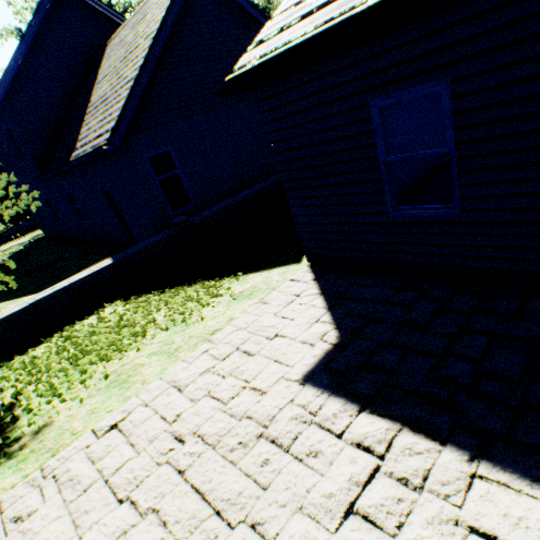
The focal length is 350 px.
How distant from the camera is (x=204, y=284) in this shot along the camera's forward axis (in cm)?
795

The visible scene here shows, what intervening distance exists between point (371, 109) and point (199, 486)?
4.83 metres

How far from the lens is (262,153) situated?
1472cm

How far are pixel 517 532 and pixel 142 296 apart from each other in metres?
7.95

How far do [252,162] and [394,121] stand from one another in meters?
7.10

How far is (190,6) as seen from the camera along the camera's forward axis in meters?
12.3

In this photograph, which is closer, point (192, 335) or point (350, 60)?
point (350, 60)

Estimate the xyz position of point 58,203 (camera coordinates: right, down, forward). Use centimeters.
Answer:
(-1101, -340, 1942)

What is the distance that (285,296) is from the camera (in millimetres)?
6164

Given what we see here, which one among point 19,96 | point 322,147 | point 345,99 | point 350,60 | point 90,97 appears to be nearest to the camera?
point 350,60

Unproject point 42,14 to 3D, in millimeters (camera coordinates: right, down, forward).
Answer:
(-10502, -11782, 17861)

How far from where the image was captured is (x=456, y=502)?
236 cm

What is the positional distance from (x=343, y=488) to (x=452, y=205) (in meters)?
3.67

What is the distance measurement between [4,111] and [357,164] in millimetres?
19089

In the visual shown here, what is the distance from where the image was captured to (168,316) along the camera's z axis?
6912 mm

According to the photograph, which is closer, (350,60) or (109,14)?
(350,60)

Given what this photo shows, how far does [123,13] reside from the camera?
3321 cm

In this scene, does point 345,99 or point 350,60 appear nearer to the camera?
point 350,60

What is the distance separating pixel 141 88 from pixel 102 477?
35.3ft

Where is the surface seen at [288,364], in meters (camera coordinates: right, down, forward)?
(0.25, 1.24, 4.43)

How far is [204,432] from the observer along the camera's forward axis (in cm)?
387

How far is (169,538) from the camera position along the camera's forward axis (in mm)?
2902

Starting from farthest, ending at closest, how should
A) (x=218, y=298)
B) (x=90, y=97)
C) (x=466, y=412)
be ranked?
1. (x=90, y=97)
2. (x=218, y=298)
3. (x=466, y=412)
